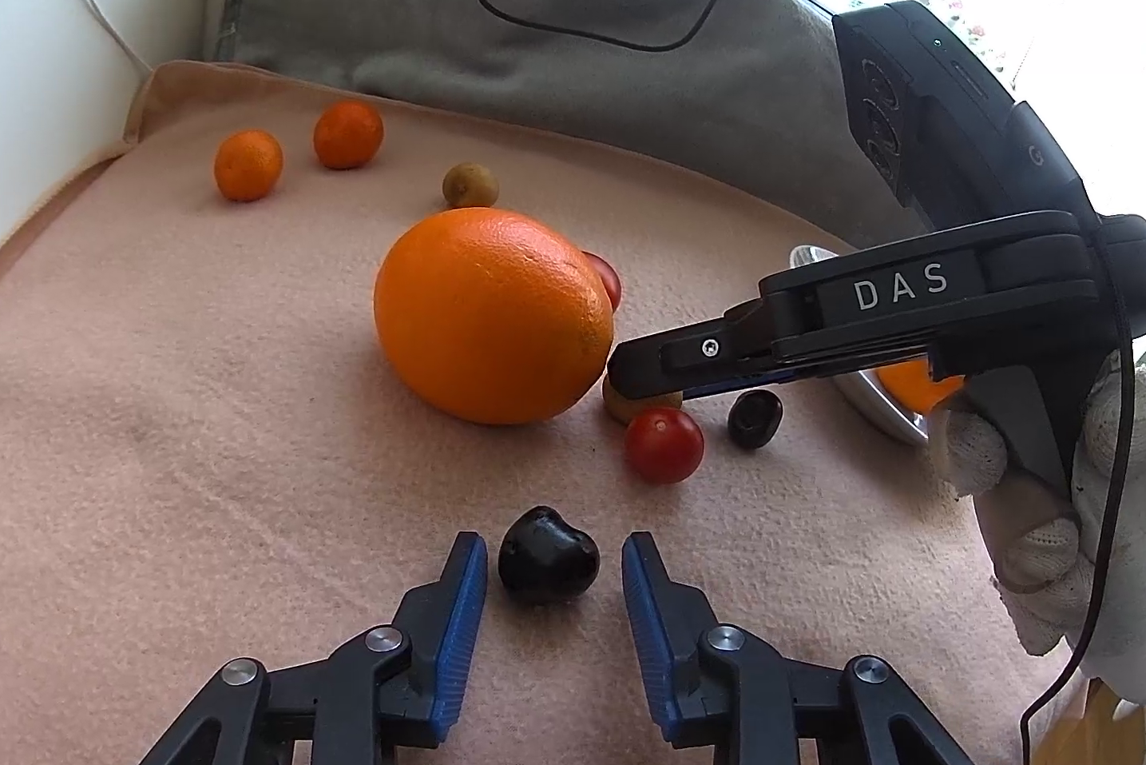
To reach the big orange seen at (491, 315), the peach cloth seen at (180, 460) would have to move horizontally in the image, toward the right.
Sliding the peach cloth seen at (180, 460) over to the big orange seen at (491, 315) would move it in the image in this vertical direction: up.
